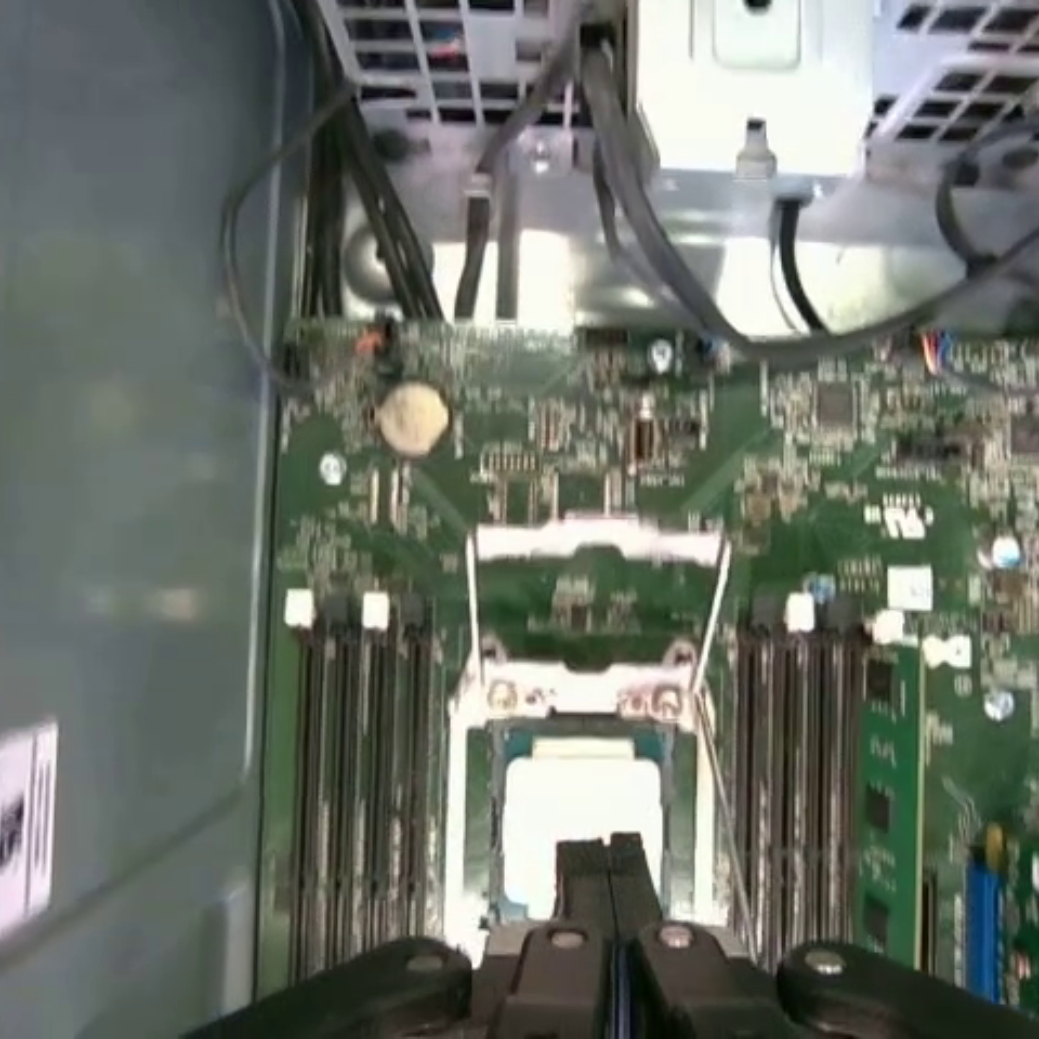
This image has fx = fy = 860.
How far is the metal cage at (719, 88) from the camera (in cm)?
17.5
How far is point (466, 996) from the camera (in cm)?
9.8
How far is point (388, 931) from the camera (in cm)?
23.9
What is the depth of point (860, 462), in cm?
25.1
